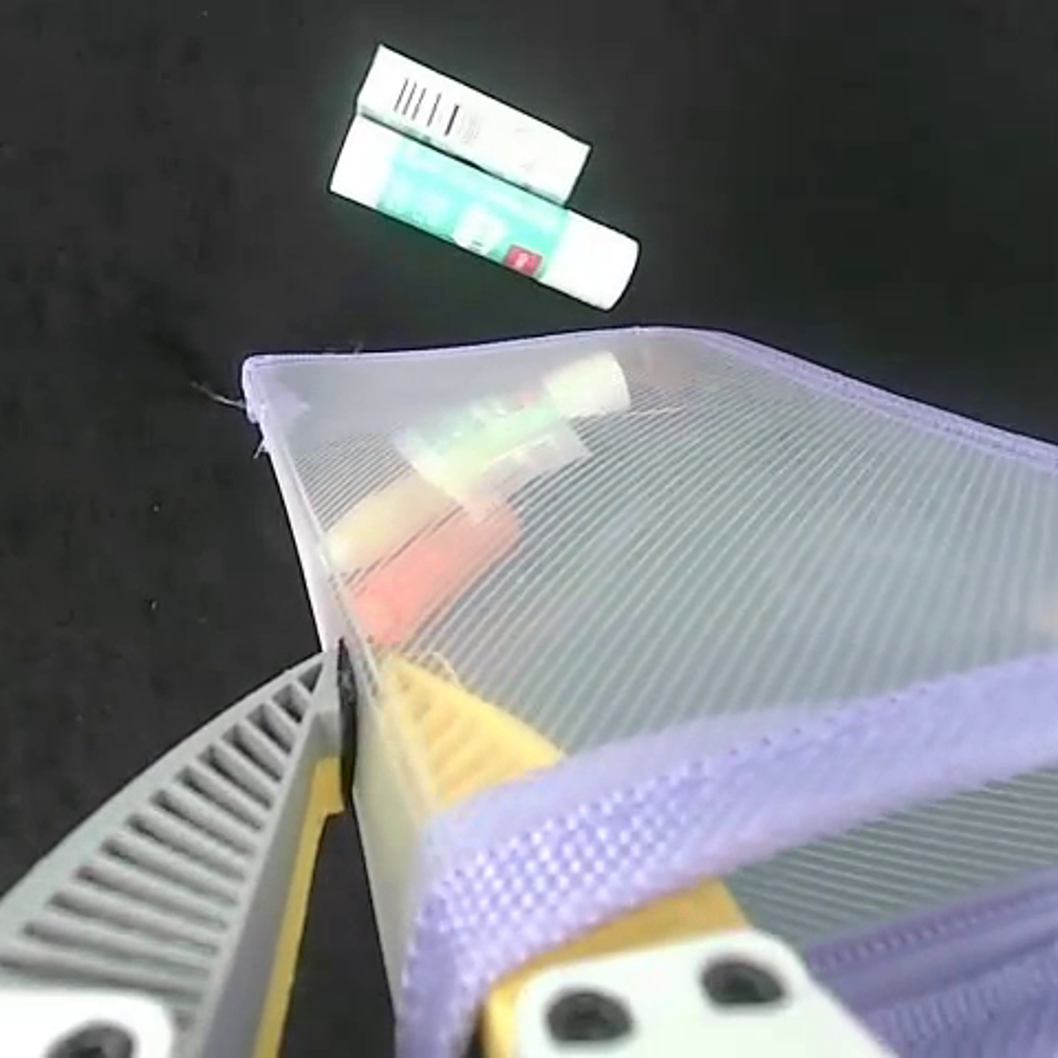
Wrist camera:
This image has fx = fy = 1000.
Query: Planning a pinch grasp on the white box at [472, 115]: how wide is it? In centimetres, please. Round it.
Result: 2 cm wide.
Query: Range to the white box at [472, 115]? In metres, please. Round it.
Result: Maybe 0.28 m.
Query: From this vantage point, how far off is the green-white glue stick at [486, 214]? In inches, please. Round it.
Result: Somewhere near 11 in.
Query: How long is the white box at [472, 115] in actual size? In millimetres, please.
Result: I make the white box at [472, 115] about 65 mm.
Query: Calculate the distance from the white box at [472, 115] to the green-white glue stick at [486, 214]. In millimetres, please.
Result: ~27 mm
